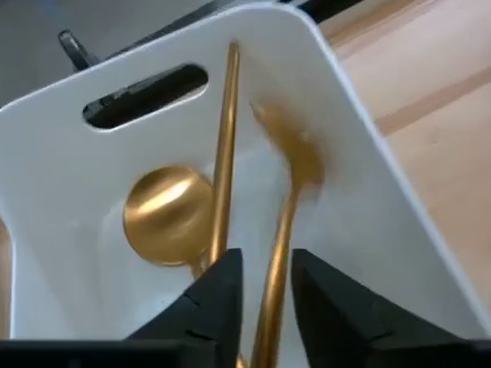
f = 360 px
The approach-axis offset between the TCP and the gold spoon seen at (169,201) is 6.4 centimetres.
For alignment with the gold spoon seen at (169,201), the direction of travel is left.
